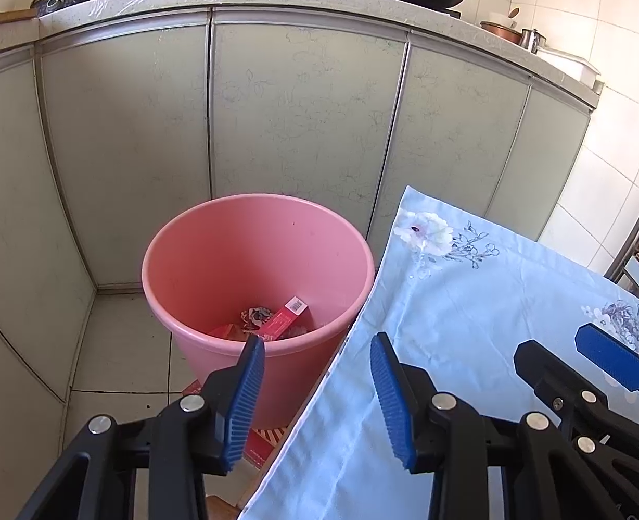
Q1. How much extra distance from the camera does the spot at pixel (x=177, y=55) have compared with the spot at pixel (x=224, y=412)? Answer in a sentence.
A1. From the viewpoint, the spot at pixel (x=177, y=55) is farther than the spot at pixel (x=224, y=412) by approximately 15.3 inches.

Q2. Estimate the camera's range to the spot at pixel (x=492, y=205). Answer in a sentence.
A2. As far as I can tell, the spot at pixel (x=492, y=205) is 35.0 inches from the camera.

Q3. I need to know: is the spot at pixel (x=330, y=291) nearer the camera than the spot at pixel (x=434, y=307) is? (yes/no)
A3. No.

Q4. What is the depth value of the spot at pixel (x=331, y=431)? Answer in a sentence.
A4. In camera coordinates, the spot at pixel (x=331, y=431) has a depth of 7.3 inches.

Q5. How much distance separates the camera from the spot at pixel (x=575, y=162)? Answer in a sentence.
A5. Looking through the camera, the spot at pixel (x=575, y=162) is about 32.8 inches away.

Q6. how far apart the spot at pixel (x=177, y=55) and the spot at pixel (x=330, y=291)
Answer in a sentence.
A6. The estimated distance from the spot at pixel (x=330, y=291) to the spot at pixel (x=177, y=55) is 19.9 inches.

